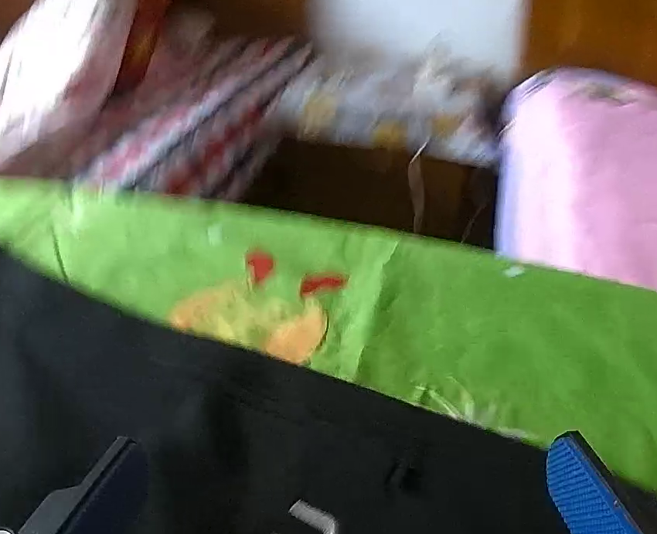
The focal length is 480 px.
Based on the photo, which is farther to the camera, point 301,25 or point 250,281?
point 301,25

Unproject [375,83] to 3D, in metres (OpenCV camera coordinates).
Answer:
(0.112, -0.460, 1.127)

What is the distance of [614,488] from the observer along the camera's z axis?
0.245ft

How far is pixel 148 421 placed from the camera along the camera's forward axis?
0.216 meters

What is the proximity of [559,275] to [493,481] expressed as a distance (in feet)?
0.565

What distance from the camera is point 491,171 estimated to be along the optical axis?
1.022m

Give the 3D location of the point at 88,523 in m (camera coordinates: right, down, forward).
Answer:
(-0.046, 0.047, 0.073)

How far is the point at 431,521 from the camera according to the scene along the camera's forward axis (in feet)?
0.573

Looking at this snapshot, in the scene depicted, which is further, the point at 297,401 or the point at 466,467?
the point at 297,401

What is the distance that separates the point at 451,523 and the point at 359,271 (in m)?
0.176

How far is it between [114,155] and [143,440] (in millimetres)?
832

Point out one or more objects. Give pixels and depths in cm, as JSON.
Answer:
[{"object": "pants", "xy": [193, 430], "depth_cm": 21.2}]

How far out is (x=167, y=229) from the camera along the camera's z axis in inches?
14.04

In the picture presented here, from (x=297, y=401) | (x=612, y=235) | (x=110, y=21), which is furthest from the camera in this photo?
(x=110, y=21)

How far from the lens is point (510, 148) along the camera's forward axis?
880 millimetres

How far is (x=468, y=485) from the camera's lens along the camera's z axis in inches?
7.32

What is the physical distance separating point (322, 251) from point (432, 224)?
882 mm

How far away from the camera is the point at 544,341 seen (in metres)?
0.262
